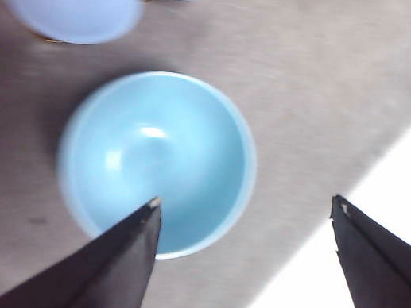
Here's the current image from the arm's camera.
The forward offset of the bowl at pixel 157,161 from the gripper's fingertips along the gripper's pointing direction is 14.9 centimetres.
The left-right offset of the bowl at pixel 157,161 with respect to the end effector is 7.1 centimetres to the left.
